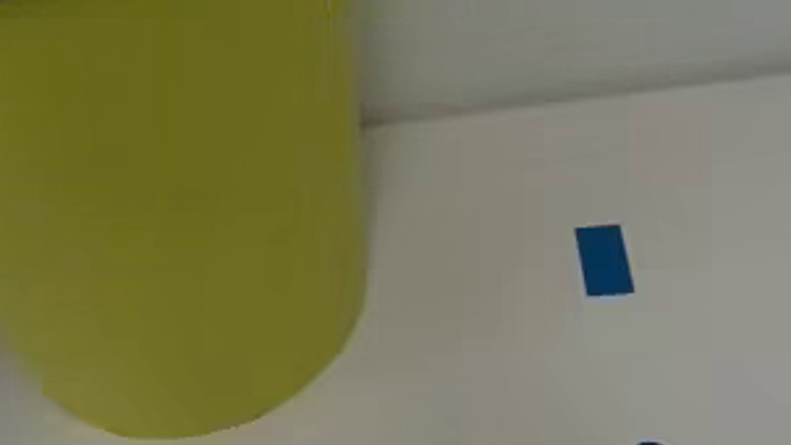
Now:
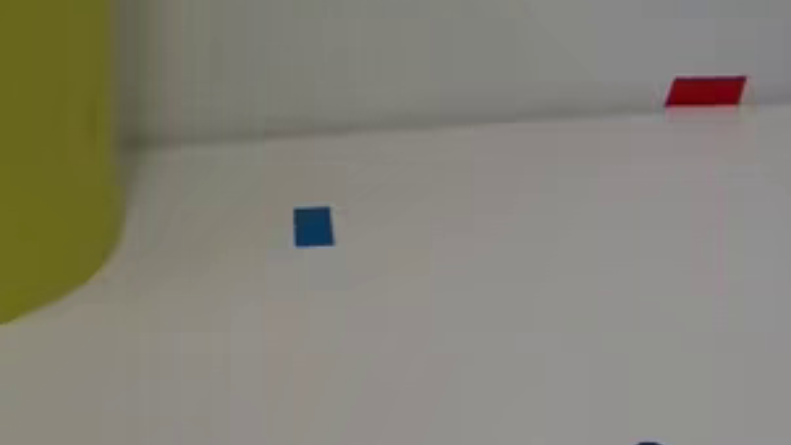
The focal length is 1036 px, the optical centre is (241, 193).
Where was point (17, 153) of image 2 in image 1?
[257, 275]
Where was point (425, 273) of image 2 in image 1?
[757, 344]
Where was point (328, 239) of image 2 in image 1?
[625, 280]
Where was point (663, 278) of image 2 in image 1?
out of view
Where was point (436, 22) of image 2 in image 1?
out of view
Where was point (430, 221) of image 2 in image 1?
[753, 249]
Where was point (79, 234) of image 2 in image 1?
[329, 317]
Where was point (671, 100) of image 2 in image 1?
out of view
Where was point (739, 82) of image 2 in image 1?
out of view
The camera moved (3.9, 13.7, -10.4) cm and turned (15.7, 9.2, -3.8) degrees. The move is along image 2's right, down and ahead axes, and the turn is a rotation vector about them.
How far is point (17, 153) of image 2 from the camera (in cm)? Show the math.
Same point in image 1: (257, 275)
Lens distortion: small
Corrected for the turn = (257, 275) rotated by (-15.7, -9.2, 3.8) degrees = (68, 573)
Disparity in y = 573 - 153 = 420 px
Pixels from centre = 573 - 193 = 380 px
Depth = (focal length * move down - pixels from centre * move ahead) / disparity = (1036 * 13.7 - 380 * (-10.4)) / 420 = (14193.2 - (-3952)) / 420 = 18145.2 / 420 = 43.2 cm
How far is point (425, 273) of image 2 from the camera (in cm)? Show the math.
Same point in image 1: (757, 344)
Lens distortion: small
Corrected for the turn = (757, 344) rotated by (-15.7, -9.2, 3.8) degrees = (575, 664)
Disparity in y = 664 - 273 = 391 px
Pixels from centre = 664 - 193 = 471 px
Depth = (focal length * move down - pixels from centre * move ahead) / disparity = (1036 * 13.7 - 471 * (-10.4)) / 391 = (14193.2 - (-4898.4)) / 391 = 19091.6 / 391 = 48.8 cm
